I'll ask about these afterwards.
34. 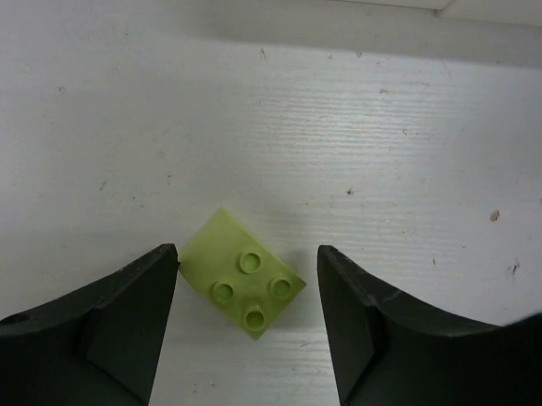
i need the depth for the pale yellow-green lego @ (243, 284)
The camera is 144 mm from the pale yellow-green lego @ (243, 284).
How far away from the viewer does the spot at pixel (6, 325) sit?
It's about 69 mm away.
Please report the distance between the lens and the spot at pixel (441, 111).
170 mm.
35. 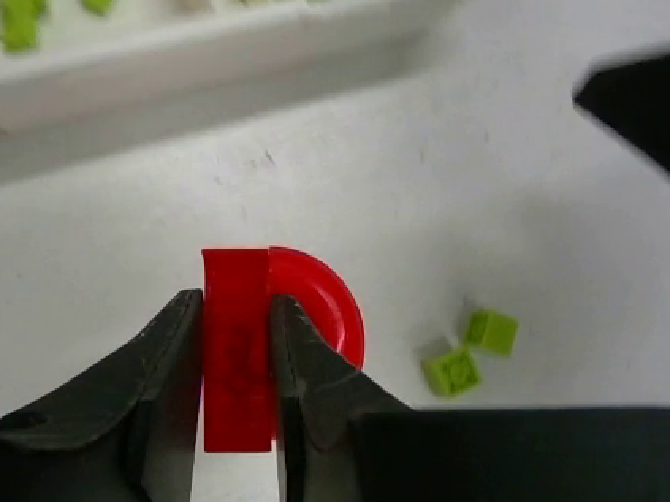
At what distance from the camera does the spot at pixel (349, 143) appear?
Depth: 271 mm.
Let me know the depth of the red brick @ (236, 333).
About 136 mm from the camera.
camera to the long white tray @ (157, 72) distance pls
Around 204 mm.
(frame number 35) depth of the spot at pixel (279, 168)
260 mm, roughly.
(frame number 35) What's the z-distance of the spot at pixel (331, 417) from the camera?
76 mm.
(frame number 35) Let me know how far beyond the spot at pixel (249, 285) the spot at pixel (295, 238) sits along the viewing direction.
That's about 120 mm.
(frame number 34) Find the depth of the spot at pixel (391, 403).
That's 69 mm.
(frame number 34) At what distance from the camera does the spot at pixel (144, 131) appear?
The camera is 161 mm from the spot at pixel (144, 131).
